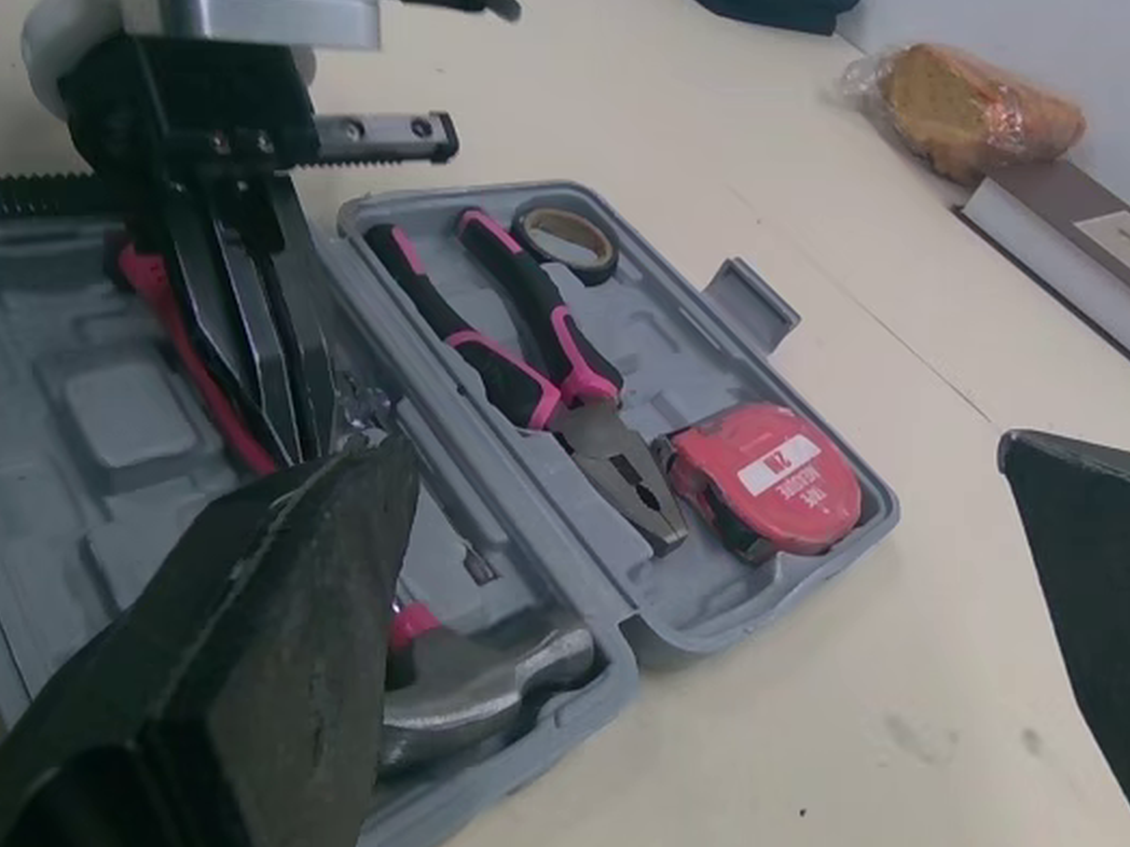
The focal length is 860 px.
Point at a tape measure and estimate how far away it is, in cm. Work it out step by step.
Pixel: (762, 473)
Opposite edges: (711, 419), (829, 547)
Size in pixels = √((829 − 711)² + (547 − 419)²) = 174 px
Real size ≈ 5.6 cm
Depth = focal length × real size / size in pixels = 860 × 5.6 / 174 = 27.7 cm
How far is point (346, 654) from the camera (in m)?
0.07
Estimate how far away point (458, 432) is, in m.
0.24
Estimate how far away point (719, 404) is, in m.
0.31
